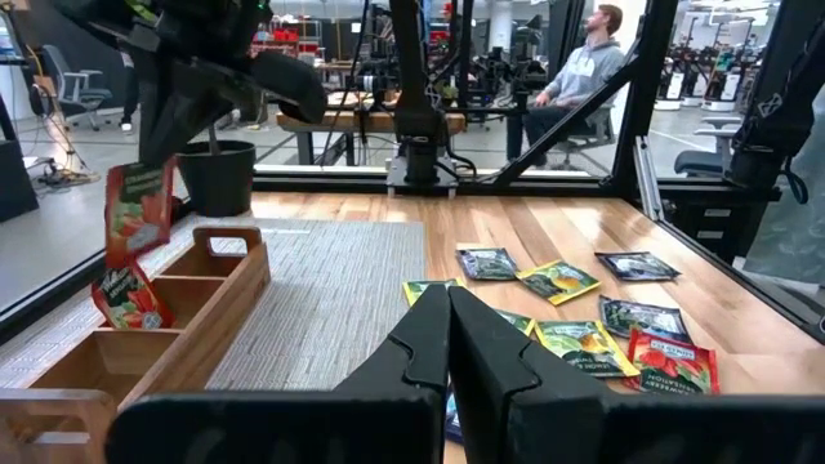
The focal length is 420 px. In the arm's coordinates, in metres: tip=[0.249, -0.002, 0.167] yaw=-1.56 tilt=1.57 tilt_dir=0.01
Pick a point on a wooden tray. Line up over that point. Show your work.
Wooden tray: pixel (124, 365)
Where the gripper would land: below the picture
Offset right in the picture ≈ -0.225 m
Offset up in the picture ≈ 0.155 m
Picture right, in the arm's axes = (cos(yaw), sin(yaw)) = (cos(-1.56), sin(-1.56)) = (0.011, -1.000)
Picture up, in the arm's axes = (-sin(yaw), cos(yaw)) = (1.000, 0.011)
Move = offset right × picture right + offset up × picture up = -0.225 × (0.011, -1.000) + 0.155 × (1.000, 0.011) = (0.153, 0.227) m
Goal = tip + move = (0.249, -0.002) + (0.153, 0.227) = (0.402, 0.225) m
Distance to move = √(0.153² + 0.227²) = 0.274 m
Lined up already (within 0.02 m)? 0.274 ≥ 0.02, so no
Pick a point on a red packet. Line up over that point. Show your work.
Red packet: pixel (677, 365)
Where the gripper would land: below the picture
Offset right in the picture ≈ 0.203 m
Offset up in the picture ≈ 0.188 m
Picture right, in the arm's axes = (cos(yaw), sin(yaw)) = (cos(-1.56), sin(-1.56)) = (0.011, -1.000)
Picture up, in the arm's axes = (-sin(yaw), cos(yaw)) = (1.000, 0.011)
Move = offset right × picture right + offset up × picture up = 0.203 × (0.011, -1.000) + 0.188 × (1.000, 0.011) = (0.190, -0.201) m
Goal = tip + move = (0.249, -0.002) + (0.190, -0.201) = (0.439, -0.203) m
Distance to move = √(0.190² + (-0.201)²) = 0.277 m
Lined up already (within 0.02 m)? 0.277 ≥ 0.02, so no
